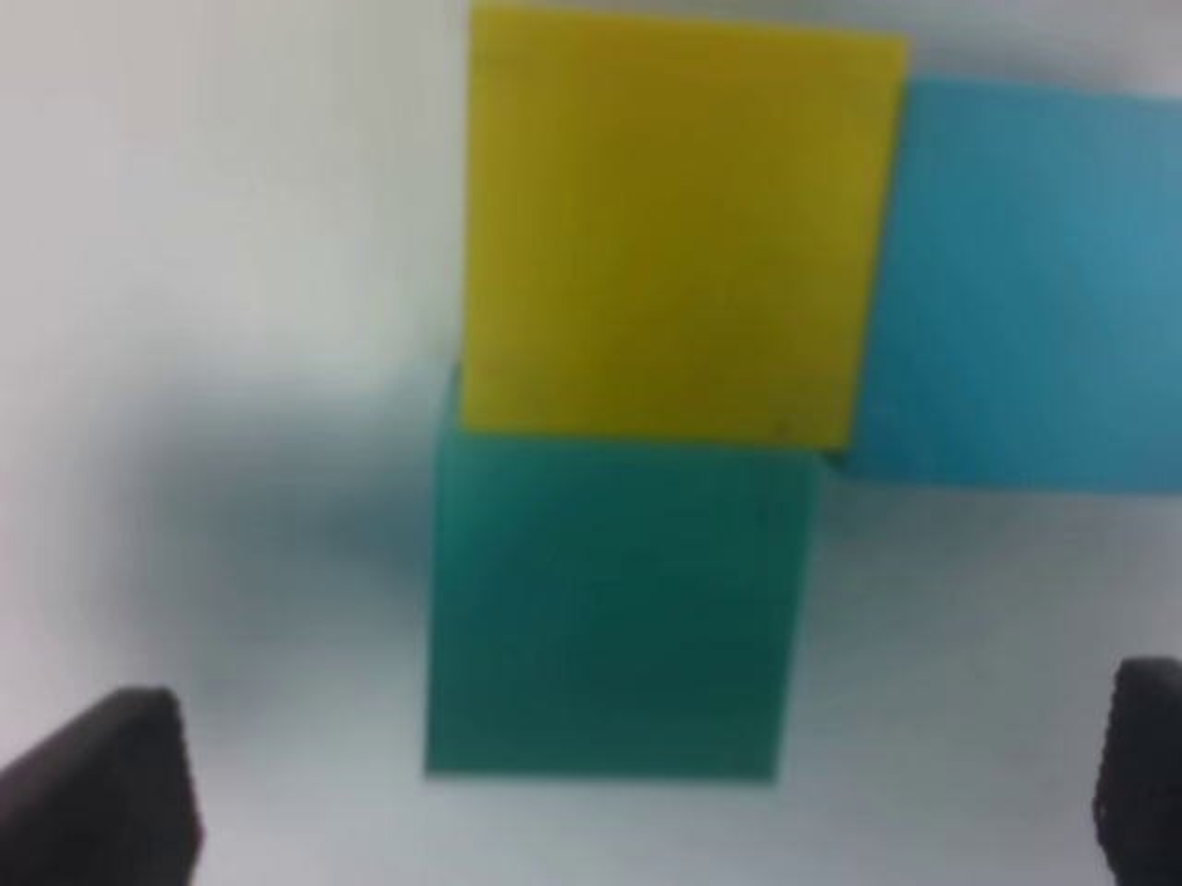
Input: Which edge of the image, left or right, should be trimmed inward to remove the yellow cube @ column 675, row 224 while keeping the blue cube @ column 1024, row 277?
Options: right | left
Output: left
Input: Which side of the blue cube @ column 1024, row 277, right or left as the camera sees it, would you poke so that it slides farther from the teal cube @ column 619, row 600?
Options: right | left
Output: left
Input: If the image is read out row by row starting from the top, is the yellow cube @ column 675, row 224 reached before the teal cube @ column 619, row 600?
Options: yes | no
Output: yes
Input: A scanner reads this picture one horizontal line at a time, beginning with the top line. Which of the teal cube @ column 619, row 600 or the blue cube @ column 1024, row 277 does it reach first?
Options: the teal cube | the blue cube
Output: the blue cube
